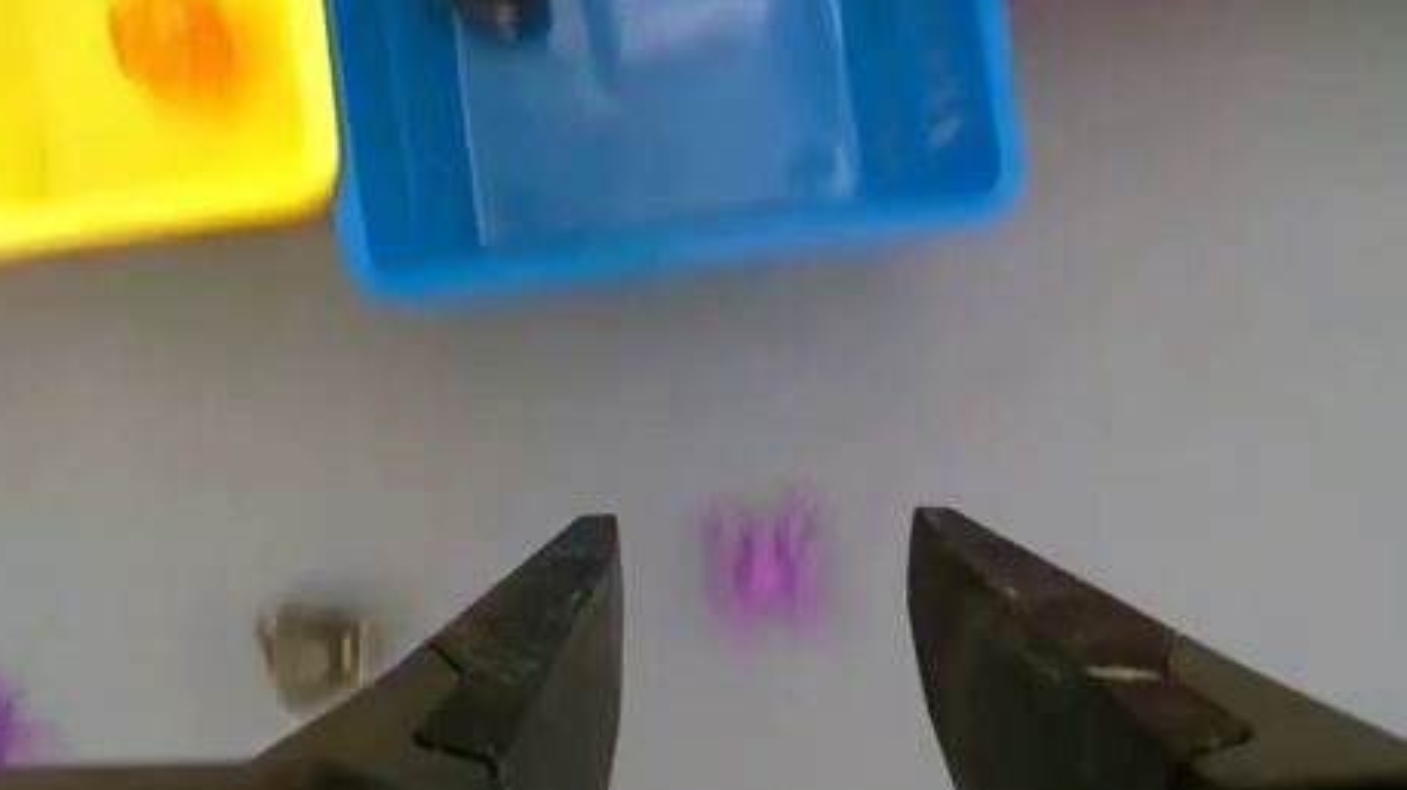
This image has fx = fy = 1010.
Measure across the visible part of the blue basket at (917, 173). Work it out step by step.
Real span ≈ 11.1 cm
Edges: (337, 78), (1005, 26)
Span in pixels = √((1005 - 337)² + (78 - 26)²) = 670 px
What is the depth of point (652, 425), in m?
0.219
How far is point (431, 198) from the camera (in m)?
0.192
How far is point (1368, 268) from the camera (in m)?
0.223
